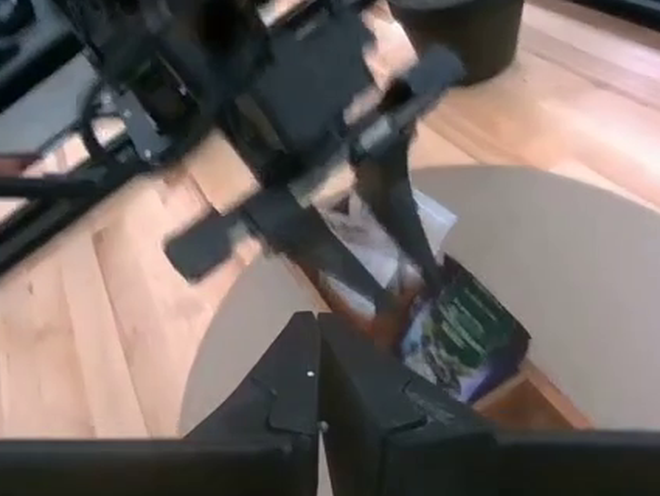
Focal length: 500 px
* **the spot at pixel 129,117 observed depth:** 0.61m
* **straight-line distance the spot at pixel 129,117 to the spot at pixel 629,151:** 0.53m
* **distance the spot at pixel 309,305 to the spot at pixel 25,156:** 0.58m
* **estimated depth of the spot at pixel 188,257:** 0.23m
